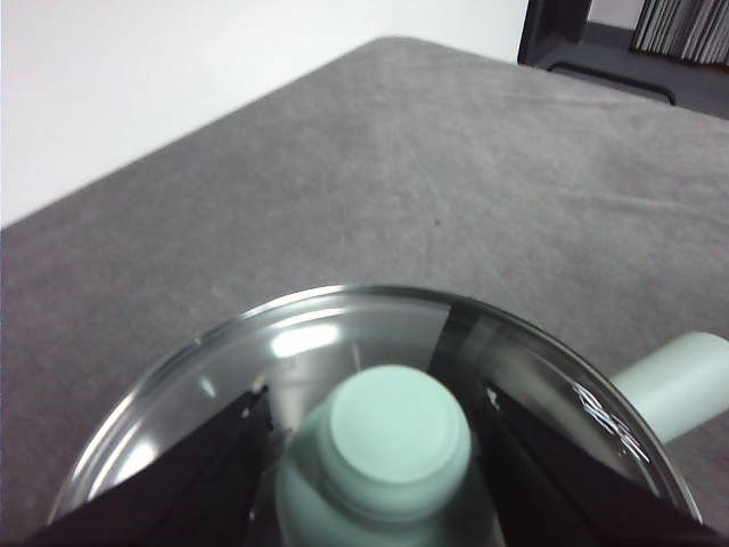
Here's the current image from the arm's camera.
how much left or right till im lined up with the smooth round knob near 396,440
Reply in plain English. -> Laterally, the smooth round knob near 396,440 lies away from the gripper tips by 3 millimeters right.
Let me know the depth of the smooth round knob near 396,440. Reply in plain English. -> The smooth round knob near 396,440 lies at roughly 97 millimeters from the camera.
